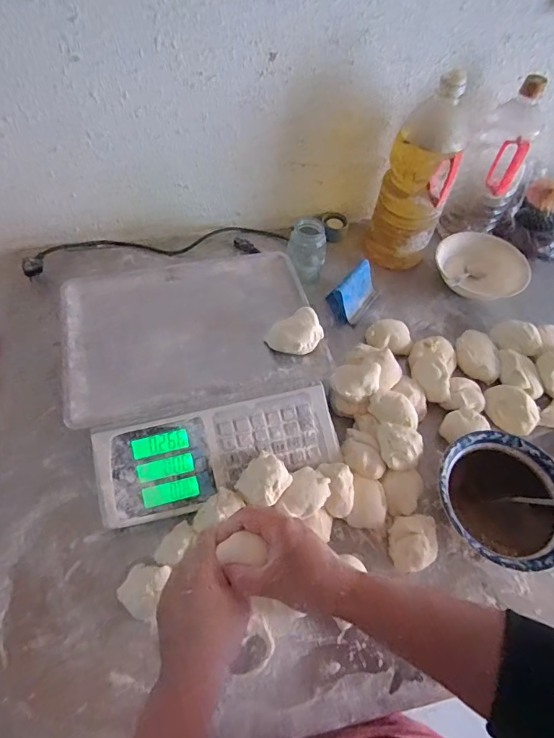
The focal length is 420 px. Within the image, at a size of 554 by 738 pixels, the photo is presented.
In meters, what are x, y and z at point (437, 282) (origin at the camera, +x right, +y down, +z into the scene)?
(0.314, -0.170, 0.830)

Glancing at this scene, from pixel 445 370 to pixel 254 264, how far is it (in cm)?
34.1

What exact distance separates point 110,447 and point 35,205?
0.488 metres

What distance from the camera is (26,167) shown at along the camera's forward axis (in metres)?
0.685

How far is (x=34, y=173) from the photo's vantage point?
69.7cm

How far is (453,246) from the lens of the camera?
2.673 ft

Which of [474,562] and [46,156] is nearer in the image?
[474,562]

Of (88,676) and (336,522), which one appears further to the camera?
(336,522)

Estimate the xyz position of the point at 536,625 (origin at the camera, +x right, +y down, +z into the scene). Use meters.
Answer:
(0.203, 0.202, 0.333)

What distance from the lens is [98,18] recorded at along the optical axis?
1.809 ft

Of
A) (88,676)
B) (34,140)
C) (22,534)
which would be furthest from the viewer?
(34,140)

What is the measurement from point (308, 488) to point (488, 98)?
72.6cm

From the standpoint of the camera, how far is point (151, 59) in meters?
0.598

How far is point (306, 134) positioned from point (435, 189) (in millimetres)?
242

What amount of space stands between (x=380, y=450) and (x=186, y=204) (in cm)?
56.3

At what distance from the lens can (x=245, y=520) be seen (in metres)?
0.384

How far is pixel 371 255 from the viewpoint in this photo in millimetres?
850

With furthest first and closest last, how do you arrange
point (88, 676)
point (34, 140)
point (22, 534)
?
1. point (34, 140)
2. point (22, 534)
3. point (88, 676)

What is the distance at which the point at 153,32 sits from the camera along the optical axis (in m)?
0.573

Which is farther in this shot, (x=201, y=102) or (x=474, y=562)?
(x=201, y=102)

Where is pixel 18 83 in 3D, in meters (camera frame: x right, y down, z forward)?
(-0.362, -0.400, 0.594)

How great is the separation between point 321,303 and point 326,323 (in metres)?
0.046

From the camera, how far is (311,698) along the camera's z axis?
453 millimetres
